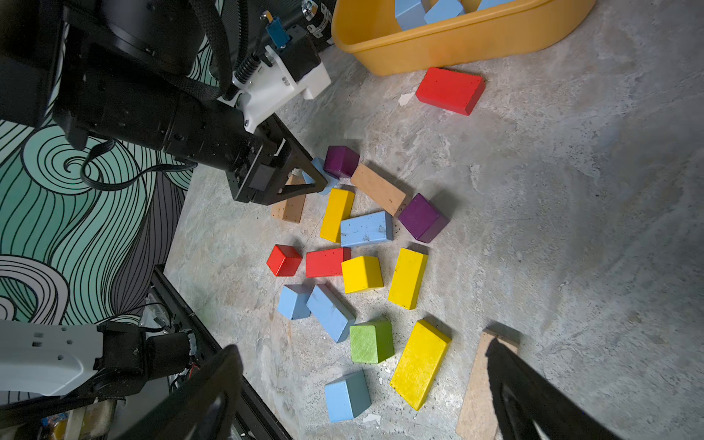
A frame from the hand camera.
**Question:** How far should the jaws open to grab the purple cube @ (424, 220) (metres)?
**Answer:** It measures about 0.036 m.

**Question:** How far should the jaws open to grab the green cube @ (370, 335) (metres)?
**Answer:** It measures about 0.040 m.

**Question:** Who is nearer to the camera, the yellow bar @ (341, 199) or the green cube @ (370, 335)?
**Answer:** Looks like the green cube.

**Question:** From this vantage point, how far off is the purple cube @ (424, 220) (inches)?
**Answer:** Roughly 8.6 in from the viewpoint.

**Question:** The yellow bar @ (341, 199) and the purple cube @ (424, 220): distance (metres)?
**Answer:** Straight line: 0.113 m.

